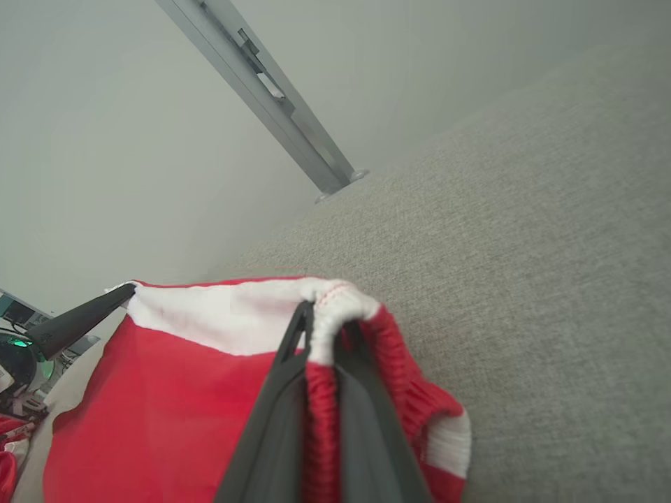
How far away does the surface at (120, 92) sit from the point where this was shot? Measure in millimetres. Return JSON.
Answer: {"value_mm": 526}
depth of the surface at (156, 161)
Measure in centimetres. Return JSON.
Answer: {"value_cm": 60.1}
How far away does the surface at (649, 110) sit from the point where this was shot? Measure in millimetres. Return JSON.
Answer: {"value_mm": 153}
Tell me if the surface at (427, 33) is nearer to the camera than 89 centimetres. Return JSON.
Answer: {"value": true}
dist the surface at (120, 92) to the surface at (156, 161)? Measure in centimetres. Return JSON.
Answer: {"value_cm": 11.6}
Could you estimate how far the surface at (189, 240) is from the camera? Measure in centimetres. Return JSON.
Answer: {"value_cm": 72.0}
